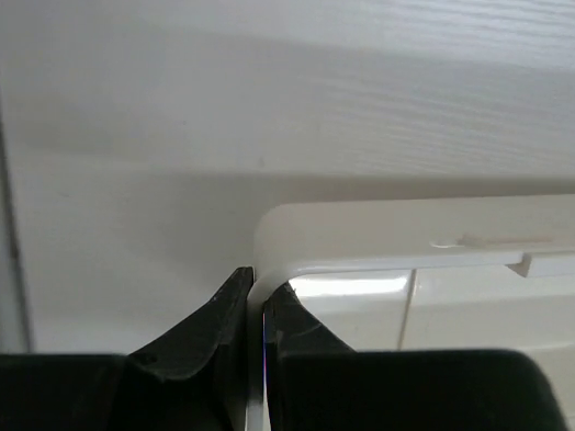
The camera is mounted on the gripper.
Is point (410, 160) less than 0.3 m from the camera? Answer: Yes.
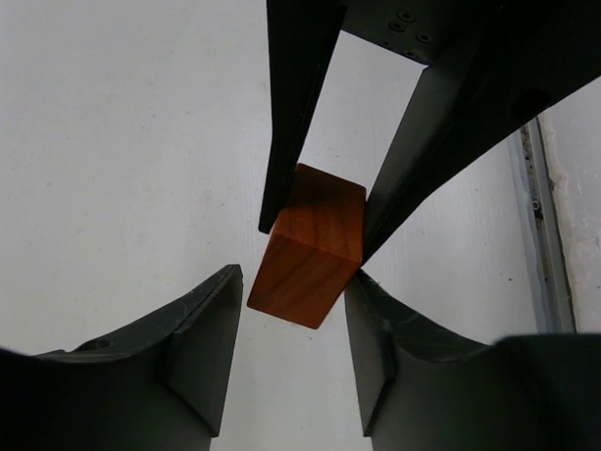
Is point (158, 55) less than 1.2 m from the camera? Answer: Yes.
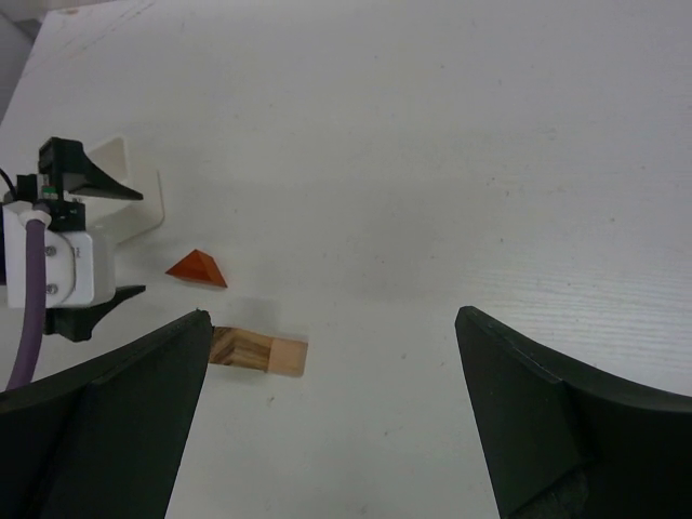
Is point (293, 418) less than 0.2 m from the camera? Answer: No.
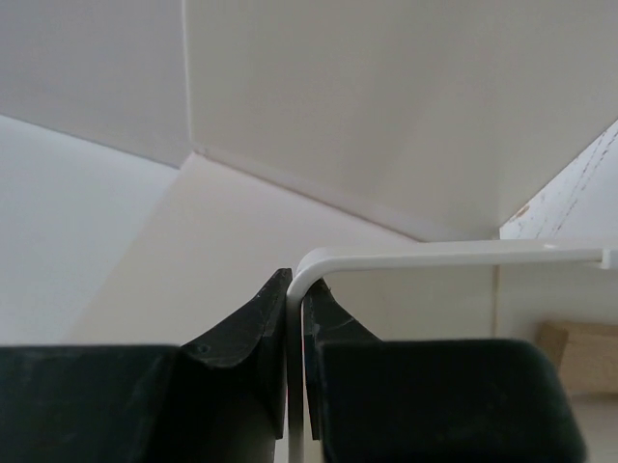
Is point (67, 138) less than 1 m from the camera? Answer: Yes.
